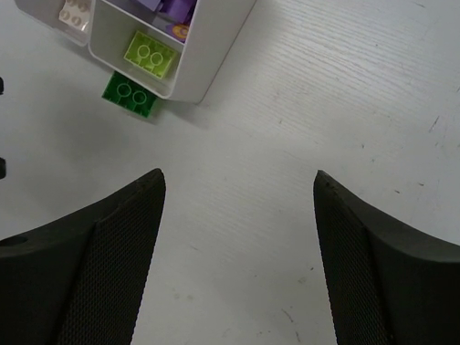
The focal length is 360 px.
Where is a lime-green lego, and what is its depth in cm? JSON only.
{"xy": [148, 53], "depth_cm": 35.7}
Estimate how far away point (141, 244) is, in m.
0.120
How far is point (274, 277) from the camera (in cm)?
35.6
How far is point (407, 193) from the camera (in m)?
0.329
